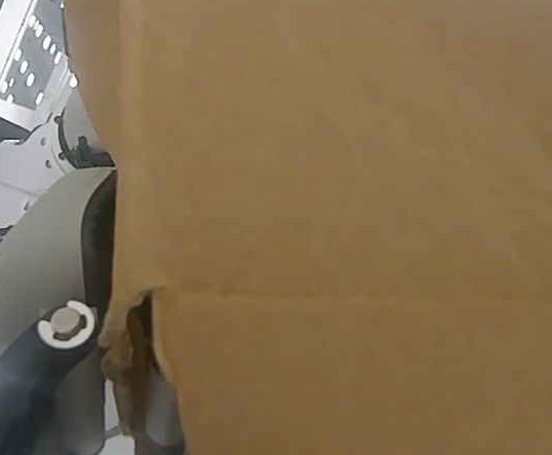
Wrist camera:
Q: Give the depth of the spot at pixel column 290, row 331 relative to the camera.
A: 2.6 inches.
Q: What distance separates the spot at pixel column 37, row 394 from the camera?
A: 2.7 inches.
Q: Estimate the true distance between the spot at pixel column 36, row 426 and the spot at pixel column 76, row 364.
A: 0.4 inches.
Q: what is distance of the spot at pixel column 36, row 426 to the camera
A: 2.7 inches.
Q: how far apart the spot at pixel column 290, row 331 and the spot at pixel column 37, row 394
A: 1.5 inches.
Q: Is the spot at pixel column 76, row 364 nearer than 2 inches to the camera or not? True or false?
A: False.
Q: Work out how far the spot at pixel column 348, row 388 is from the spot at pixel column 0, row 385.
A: 2.0 inches.
